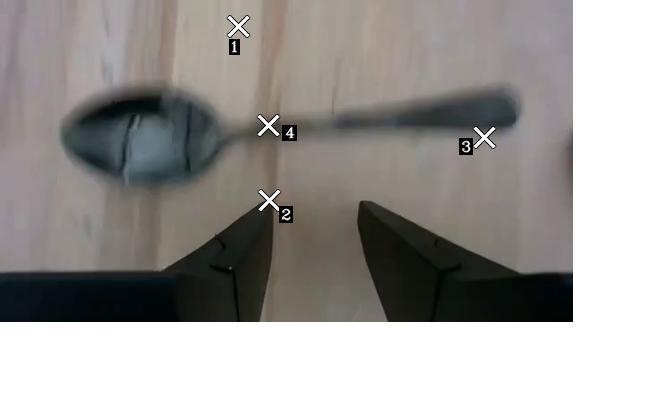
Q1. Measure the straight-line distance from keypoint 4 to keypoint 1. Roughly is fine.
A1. 44 mm.

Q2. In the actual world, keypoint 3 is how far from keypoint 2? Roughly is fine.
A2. 87 mm.

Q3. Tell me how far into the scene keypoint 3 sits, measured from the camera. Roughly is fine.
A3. 112 mm.

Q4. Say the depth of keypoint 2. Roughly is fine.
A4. 112 mm.

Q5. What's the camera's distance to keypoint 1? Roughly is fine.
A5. 120 mm.

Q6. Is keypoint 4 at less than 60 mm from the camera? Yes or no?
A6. No.

